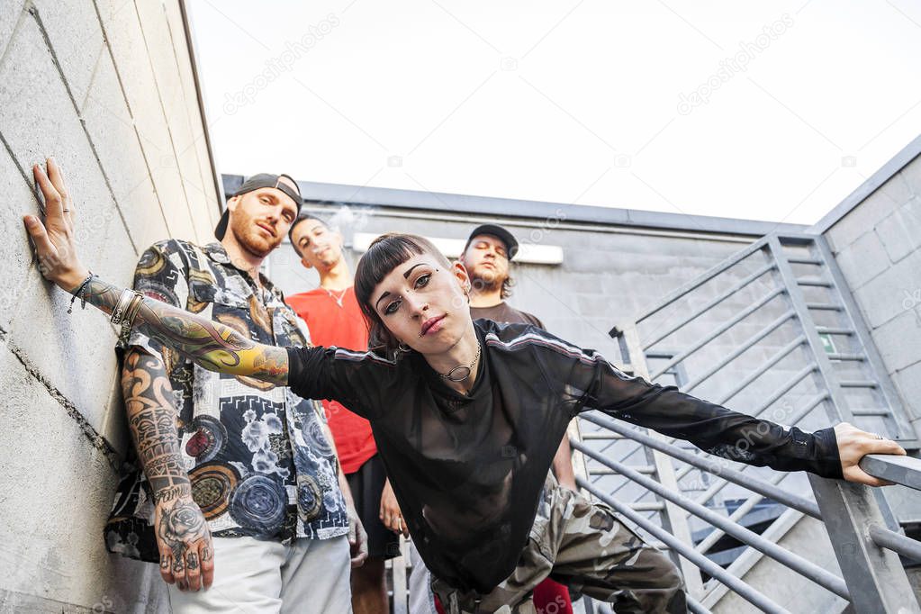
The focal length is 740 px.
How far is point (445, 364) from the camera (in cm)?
163.5
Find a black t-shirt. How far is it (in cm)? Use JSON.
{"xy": [514, 435], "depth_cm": 159.7}
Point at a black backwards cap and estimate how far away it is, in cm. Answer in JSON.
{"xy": [256, 186], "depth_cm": 199.6}
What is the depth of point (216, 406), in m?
1.582
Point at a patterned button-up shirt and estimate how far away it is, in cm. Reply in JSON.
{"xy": [232, 416], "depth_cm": 158.5}
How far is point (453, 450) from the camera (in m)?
1.567
